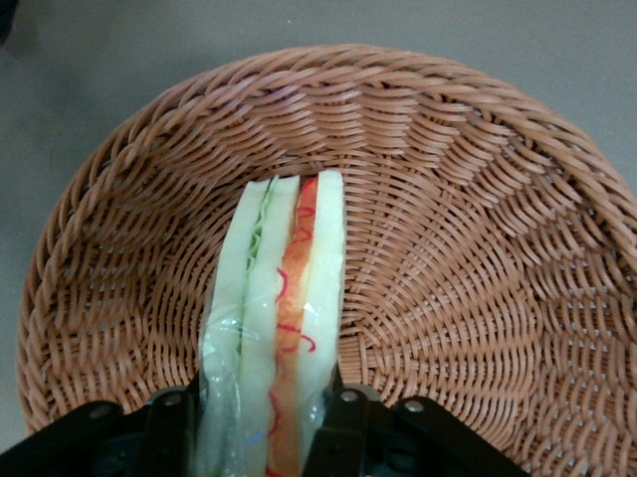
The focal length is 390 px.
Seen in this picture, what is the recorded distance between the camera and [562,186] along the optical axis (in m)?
0.158

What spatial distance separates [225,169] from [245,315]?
0.091 metres

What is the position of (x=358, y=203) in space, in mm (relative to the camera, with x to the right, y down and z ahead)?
(19, -21, 196)

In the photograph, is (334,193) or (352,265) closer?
(334,193)

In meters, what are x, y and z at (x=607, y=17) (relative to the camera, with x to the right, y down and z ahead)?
(0.144, -0.114, 0.194)

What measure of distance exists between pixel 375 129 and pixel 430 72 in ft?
0.121

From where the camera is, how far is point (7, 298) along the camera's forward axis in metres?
0.232

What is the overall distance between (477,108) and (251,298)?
4.56 inches

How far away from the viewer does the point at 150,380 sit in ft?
0.719

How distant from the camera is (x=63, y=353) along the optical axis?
18.6cm

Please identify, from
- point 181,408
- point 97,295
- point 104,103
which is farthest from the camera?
point 104,103

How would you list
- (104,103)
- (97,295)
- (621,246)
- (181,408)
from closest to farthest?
(181,408) < (621,246) < (97,295) < (104,103)

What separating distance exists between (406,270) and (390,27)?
0.127 metres

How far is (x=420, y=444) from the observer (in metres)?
0.101

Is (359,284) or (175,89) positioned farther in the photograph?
(359,284)

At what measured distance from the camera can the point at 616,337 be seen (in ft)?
0.559

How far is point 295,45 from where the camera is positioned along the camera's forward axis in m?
0.204

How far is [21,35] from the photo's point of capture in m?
0.212

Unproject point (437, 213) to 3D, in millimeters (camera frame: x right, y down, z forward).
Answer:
(59, -16, 196)

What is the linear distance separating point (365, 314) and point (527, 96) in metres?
0.123

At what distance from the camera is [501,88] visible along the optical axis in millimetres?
149

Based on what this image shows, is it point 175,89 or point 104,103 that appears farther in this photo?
point 104,103

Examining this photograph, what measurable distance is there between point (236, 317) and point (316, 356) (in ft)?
0.099
